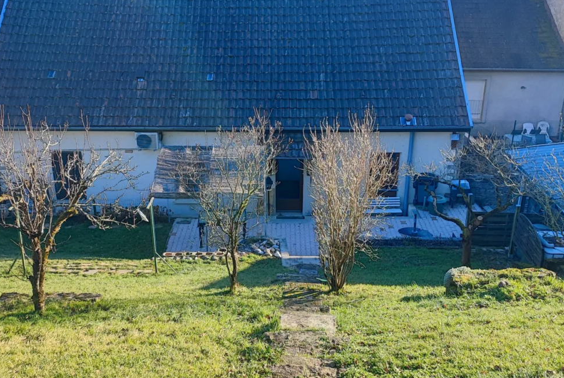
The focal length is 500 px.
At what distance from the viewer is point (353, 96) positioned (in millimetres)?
16914

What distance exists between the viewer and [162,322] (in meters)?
8.44

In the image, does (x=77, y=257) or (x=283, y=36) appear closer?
(x=77, y=257)

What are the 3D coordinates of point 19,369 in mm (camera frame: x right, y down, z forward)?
(-3582, 2467, 6624)

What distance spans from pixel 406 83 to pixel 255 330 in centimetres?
1171

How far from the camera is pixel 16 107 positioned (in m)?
16.3

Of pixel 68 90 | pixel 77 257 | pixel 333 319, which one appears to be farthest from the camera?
pixel 68 90

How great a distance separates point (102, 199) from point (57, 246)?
2478mm

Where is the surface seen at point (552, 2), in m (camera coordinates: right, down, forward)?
(12.74, -8.83, 24.06)

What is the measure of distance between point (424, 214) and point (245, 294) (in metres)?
9.09

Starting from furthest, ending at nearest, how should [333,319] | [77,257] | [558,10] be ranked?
[558,10] → [77,257] → [333,319]

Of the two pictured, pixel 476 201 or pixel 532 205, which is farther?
pixel 476 201

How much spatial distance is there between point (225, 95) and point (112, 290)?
8491 mm

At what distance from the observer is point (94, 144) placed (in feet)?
54.3

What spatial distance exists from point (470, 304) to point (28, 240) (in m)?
12.0

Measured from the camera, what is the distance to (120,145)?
16.7 m

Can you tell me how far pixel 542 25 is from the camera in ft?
78.3

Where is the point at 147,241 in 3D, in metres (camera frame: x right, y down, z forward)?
(-4.11, 1.61, 15.03)

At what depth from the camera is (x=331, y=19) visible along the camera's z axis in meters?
18.2

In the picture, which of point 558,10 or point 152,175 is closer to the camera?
point 152,175

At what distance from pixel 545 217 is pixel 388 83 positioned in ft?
22.0

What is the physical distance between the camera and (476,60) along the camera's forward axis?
75.3ft

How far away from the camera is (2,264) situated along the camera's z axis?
12.6 m
